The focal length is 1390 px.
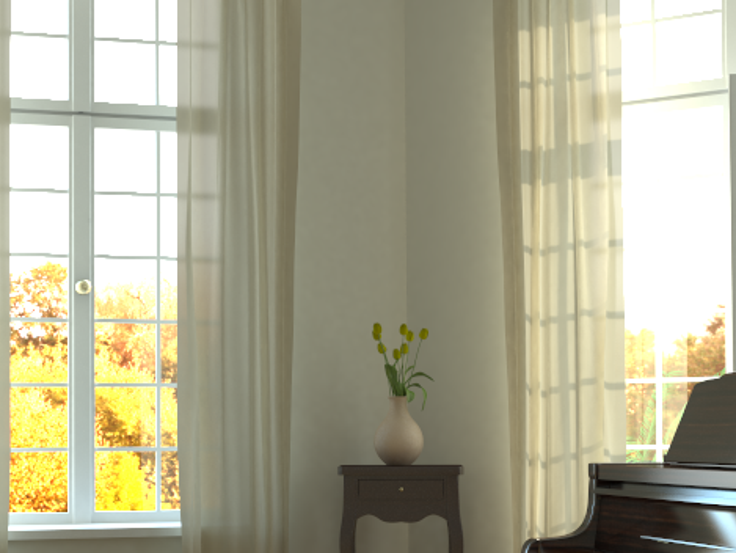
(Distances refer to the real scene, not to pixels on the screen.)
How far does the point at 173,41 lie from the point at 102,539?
2300mm

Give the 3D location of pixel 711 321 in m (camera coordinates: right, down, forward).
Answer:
(1.46, 0.20, 6.05)

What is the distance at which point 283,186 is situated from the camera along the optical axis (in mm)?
6081

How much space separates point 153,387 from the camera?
6257mm

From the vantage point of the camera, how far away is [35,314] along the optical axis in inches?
241

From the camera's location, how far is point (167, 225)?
20.9 feet

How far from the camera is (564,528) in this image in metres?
5.75

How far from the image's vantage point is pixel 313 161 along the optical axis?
629 centimetres

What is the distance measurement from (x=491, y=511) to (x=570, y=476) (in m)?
0.47

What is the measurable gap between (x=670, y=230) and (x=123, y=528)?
8.82 ft

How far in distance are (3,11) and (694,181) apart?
3003 mm

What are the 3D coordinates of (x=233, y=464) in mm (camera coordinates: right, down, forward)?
(-573, 796, 5852)

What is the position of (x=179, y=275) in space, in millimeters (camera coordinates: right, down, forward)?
(-795, -3, 5856)

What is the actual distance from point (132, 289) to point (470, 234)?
154cm

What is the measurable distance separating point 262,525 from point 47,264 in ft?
5.00

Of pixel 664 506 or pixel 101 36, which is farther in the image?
pixel 101 36

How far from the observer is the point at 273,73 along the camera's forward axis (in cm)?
608

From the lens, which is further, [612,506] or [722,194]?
[722,194]

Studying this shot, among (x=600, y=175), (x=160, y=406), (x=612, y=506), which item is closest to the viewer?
(x=612, y=506)

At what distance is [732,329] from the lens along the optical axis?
5677 millimetres

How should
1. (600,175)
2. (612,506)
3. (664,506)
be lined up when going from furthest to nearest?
1. (600,175)
2. (612,506)
3. (664,506)

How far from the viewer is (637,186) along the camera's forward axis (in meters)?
6.26

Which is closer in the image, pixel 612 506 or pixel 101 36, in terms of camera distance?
pixel 612 506
